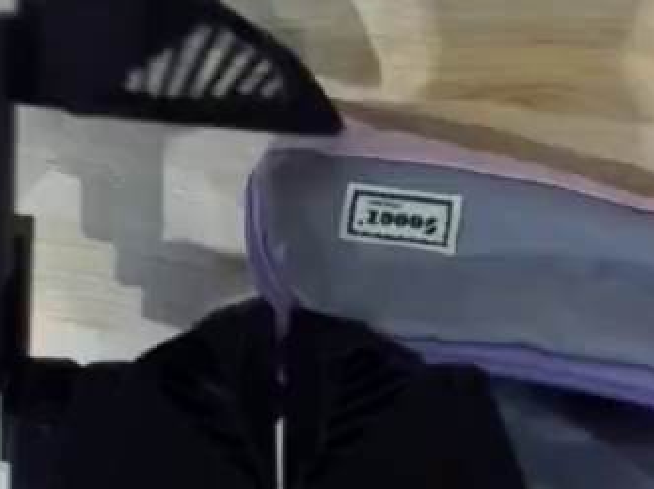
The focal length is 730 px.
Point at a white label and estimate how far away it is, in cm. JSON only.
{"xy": [407, 218], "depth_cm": 24.4}
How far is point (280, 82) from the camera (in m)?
0.22
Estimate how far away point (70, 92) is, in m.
0.19
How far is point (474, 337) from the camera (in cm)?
22.5
